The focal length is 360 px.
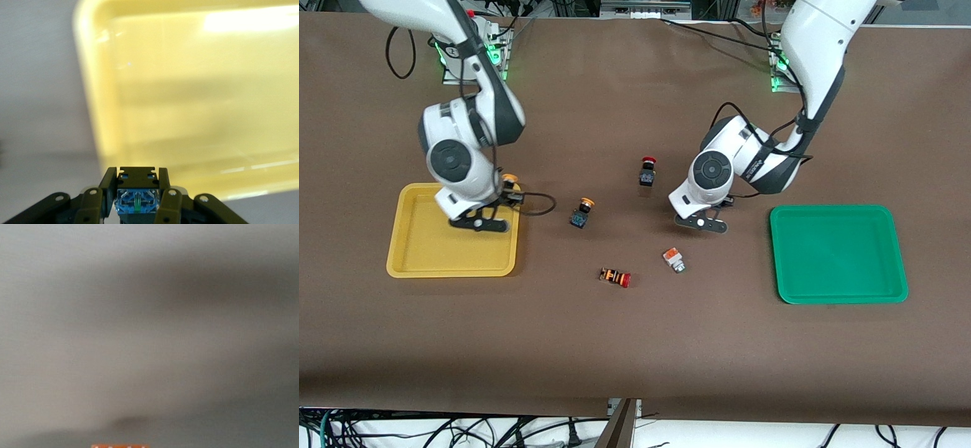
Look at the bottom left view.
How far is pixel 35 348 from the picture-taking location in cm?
17.9

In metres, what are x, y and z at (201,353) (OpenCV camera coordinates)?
(0.025, 0.009, 0.175)

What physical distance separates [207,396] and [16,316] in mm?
102

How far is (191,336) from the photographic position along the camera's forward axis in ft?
0.57

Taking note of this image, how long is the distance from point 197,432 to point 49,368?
8.3cm

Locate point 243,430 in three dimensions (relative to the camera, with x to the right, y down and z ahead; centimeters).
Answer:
(4.8, 4.9, 18.6)

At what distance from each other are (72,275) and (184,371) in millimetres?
70

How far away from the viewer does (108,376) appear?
0.18m

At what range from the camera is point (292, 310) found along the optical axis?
0.17 metres

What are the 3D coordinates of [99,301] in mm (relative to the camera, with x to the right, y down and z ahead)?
(-23, -16, 170)

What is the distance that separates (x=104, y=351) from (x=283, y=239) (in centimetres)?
9.5

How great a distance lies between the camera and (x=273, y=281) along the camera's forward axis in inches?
6.44

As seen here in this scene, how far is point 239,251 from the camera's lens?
0.16 metres

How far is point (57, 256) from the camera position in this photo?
16.5cm

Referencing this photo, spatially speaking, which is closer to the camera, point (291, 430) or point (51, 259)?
point (51, 259)

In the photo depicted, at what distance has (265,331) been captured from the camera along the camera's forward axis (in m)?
0.17

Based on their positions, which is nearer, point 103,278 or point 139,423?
point 103,278

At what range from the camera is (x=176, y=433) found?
0.620ft

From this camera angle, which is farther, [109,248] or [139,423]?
[139,423]

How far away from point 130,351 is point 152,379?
18 mm

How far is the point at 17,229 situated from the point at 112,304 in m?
0.05
